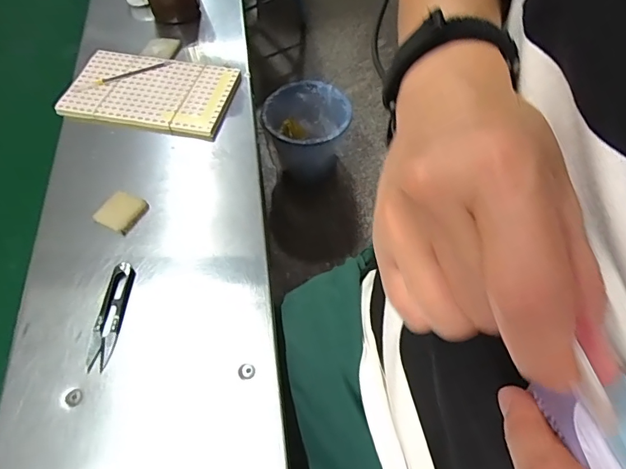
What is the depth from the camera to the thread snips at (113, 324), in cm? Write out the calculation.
Edges: (122, 262), (89, 371)
Physical size across the view ≈ 10.7 cm
Apparent size = √((122 − 89)² + (371 − 262)²) = 114 px
Focal length ≈ 440 px
Depth = focal length × physical size / apparent size = 440 × 10.7 / 114 = 41.3 cm
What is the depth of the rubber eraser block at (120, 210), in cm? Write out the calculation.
Edges: (135, 195), (106, 227)
Physical size across the view ≈ 4.6 cm
Apparent size = √((135 − 106)² + (227 − 195)²) = 43 px
Depth = focal length × physical size / apparent size = 440 × 4.6 / 43 = 47.1 cm
